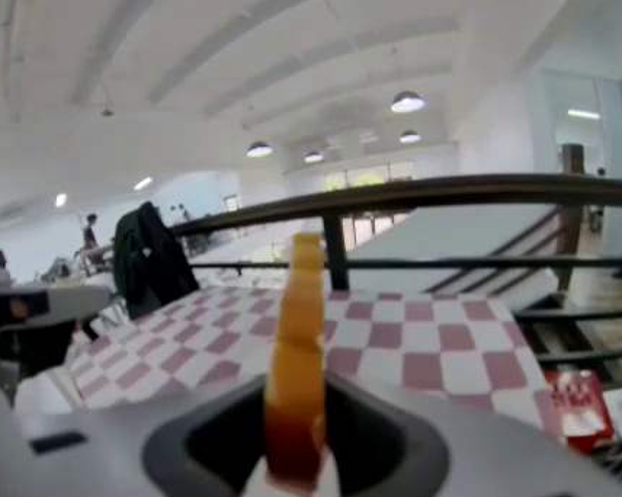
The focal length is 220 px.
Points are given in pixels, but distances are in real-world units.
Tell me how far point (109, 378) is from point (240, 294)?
1.482ft

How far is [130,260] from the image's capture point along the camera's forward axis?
796mm

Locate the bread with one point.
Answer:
[300,337]

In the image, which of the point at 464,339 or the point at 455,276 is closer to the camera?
the point at 464,339

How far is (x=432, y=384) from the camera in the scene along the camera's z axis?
0.862 feet

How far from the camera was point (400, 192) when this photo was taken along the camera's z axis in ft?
1.767

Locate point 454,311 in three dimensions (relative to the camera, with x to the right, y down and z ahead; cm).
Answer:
(31.2, 13.0, 42.0)

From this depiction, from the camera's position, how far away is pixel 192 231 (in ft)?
3.037

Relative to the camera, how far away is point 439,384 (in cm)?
25.9

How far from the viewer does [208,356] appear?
0.395 meters

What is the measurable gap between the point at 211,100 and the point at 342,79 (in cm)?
273.5

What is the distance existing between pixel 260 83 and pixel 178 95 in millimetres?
1614

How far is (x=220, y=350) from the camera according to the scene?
16.21 inches

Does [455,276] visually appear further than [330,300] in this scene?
Yes

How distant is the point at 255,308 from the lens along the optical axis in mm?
583

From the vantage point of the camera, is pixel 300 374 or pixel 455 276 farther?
pixel 455 276

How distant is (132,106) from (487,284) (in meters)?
5.862

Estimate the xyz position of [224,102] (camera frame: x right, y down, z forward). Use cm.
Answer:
(-180.8, -322.0, 413.7)
